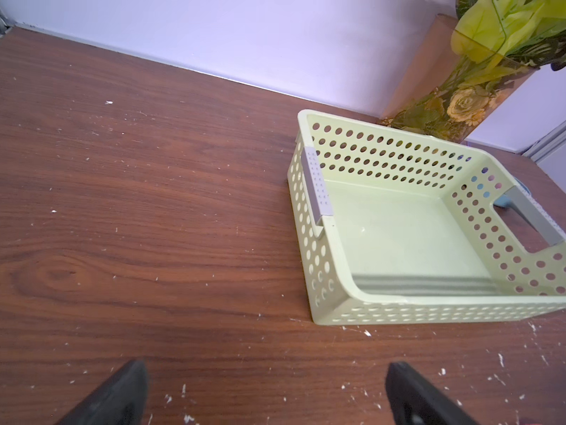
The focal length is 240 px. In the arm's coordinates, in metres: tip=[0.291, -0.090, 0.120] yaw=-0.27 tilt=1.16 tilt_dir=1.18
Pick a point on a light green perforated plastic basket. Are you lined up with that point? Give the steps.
Light green perforated plastic basket: pixel (413, 253)
Spot straight below the gripper: (229, 393)
Error right in the image: about 0.221 m
Error up in the image: about 0.147 m
Image right, in the arm's axes = (cos(yaw), sin(yaw)) = (cos(-0.27), sin(-0.27)) = (0.964, -0.267)
Image up, in the arm's axes = (-sin(yaw), cos(yaw)) = (0.267, 0.964)
Move = error right * image right + error up * image up = 0.221 * (0.964, -0.267) + 0.147 * (0.267, 0.964) = (0.252, 0.083) m
Target = tip + move = (0.291, -0.090) + (0.252, 0.083) = (0.543, -0.007) m
Distance to move = sqrt(0.252^2 + 0.083^2) = 0.265 m
Lined up (within 0.02 m)? 0.265 >= 0.02, so no
